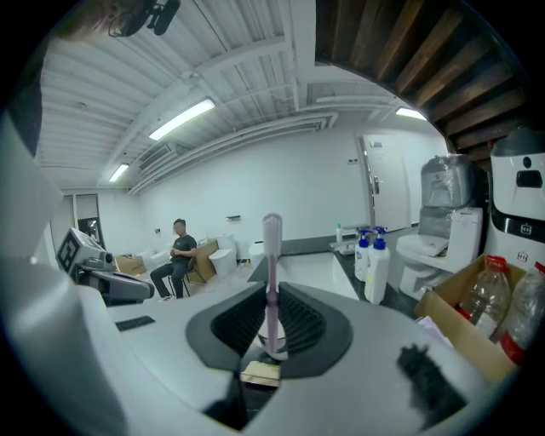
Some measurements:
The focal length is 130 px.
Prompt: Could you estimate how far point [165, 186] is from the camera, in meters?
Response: 2.93 m from the camera.

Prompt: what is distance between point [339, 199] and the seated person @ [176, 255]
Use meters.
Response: About 3.07 m apart.

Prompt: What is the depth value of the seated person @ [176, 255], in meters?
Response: Somewhere near 1.71 m.

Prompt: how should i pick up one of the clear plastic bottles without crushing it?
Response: grip it gently around the middle and lift it straight up, since thin plastic dents easily.

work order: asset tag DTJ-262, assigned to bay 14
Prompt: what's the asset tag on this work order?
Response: DTJ-262

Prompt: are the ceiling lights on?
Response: yes, the ceiling lights are on.

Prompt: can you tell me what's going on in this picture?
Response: it's a wide fisheye view of a white-walled room with a gripper holding a pinkish stick-like object, some toilets and bottles around, and a man sitting in the background.

